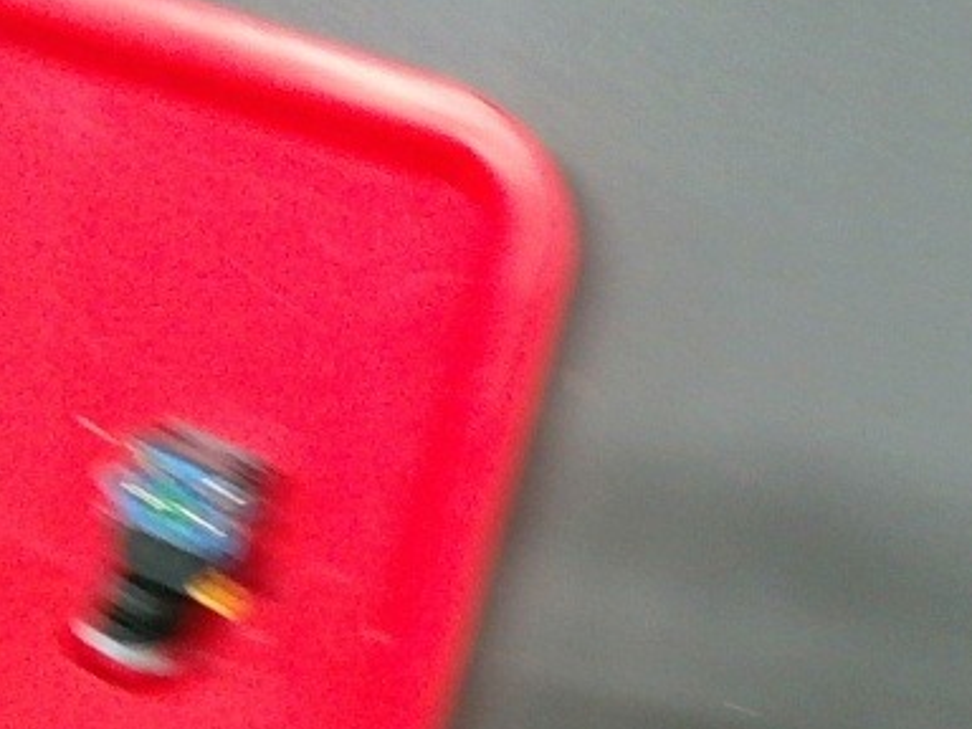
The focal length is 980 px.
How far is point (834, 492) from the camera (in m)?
0.292
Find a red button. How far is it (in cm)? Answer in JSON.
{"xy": [173, 542], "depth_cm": 28.3}
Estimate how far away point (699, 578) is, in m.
0.300
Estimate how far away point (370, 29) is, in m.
0.259
